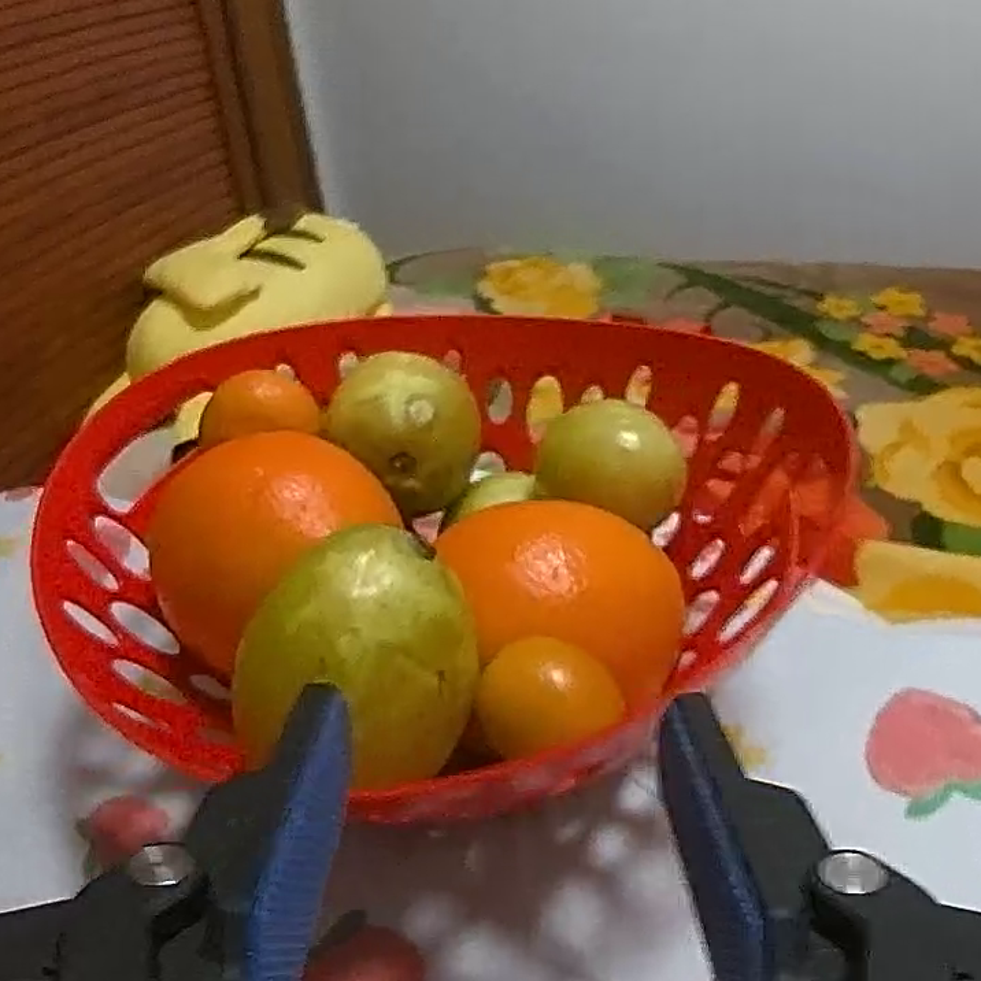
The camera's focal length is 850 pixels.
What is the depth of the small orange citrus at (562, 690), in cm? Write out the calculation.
Real size ≈ 3.4 cm
Edge pixels: (474, 707), (617, 681)
Apparent size = √((617 − 474)² + (707 − 681)²) = 145 px
Depth = focal length × real size ÷ apparent size = 850 × 3.4 ÷ 145 = 19.9 cm
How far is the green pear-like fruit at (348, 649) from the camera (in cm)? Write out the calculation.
Real size ≈ 5.2 cm
Edge pixels: (248, 620), (477, 688)
Apparent size = √((477 − 248)² + (688 − 620)²) = 239 px
Depth = focal length × real size ÷ apparent size = 850 × 5.2 ÷ 239 = 18.5 cm
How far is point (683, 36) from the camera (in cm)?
171.0
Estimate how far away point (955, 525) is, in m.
0.722
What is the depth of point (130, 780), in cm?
26.6
